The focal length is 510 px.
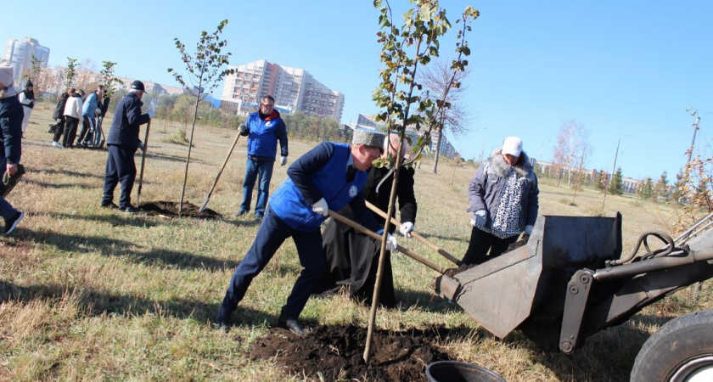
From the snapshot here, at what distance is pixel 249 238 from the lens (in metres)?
7.23

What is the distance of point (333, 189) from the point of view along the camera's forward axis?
4.01 meters

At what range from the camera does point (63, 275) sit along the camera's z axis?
183 inches

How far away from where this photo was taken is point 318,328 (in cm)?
414

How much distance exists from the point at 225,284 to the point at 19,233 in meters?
2.61

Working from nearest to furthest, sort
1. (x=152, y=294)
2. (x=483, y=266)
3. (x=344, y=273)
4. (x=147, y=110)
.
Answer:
1. (x=483, y=266)
2. (x=152, y=294)
3. (x=344, y=273)
4. (x=147, y=110)

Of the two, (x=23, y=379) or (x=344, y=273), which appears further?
(x=344, y=273)

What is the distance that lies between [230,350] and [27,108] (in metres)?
8.66

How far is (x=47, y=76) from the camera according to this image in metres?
46.3

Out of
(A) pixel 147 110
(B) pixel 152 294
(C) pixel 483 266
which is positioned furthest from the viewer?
(A) pixel 147 110

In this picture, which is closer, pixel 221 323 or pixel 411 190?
pixel 221 323

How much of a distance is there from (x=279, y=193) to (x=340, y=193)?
49 centimetres

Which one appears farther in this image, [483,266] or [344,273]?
[344,273]

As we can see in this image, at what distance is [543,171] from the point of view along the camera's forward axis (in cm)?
6962

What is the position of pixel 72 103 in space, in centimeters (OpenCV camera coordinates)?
(-805, -249, 1459)

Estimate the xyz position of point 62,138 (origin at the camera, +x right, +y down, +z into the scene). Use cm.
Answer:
(-876, -155, 1532)

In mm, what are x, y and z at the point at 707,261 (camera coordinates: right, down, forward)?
(2092, 422, 3066)

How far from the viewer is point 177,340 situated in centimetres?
373

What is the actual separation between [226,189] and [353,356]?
8797mm

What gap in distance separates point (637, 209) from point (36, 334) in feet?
116

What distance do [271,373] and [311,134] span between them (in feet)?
157

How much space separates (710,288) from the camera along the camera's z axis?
7426mm

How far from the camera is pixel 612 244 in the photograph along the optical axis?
4059 mm
